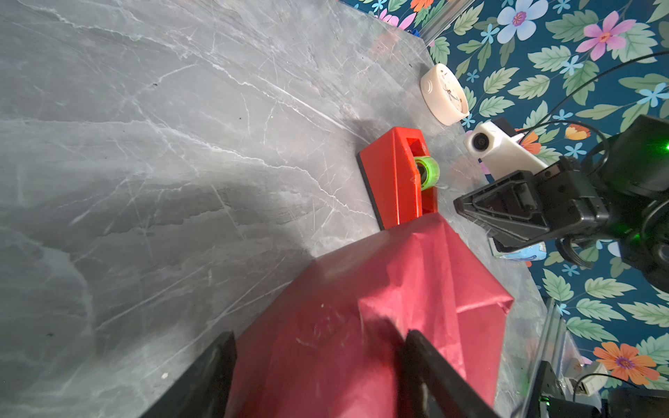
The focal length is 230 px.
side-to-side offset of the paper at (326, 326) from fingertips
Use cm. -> Looks like 0.3 cm right.
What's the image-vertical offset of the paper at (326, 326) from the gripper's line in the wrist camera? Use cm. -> About 0.7 cm up.
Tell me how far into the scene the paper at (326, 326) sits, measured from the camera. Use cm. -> The depth is 9.4 cm.
